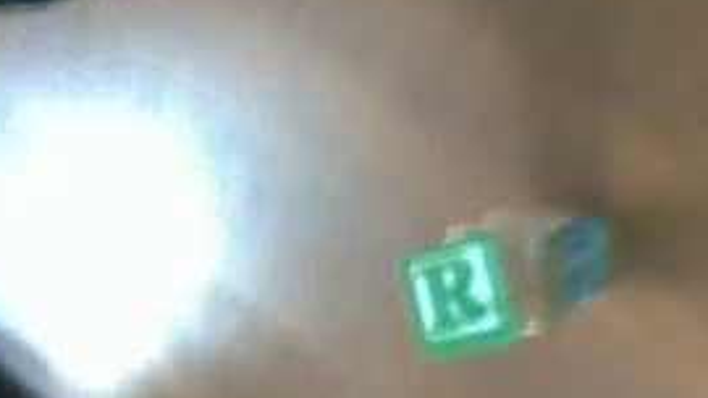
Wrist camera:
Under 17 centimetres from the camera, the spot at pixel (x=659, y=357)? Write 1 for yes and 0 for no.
0

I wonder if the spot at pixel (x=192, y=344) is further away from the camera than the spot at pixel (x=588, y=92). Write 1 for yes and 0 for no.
1

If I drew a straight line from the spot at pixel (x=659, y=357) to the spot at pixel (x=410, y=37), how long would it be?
approx 16.6 centimetres

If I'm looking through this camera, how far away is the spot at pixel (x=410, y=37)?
Approximately 36.1 centimetres.

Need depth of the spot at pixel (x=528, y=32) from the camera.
33.4 centimetres.

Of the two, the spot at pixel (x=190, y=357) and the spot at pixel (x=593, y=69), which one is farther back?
The spot at pixel (x=190, y=357) is further away.

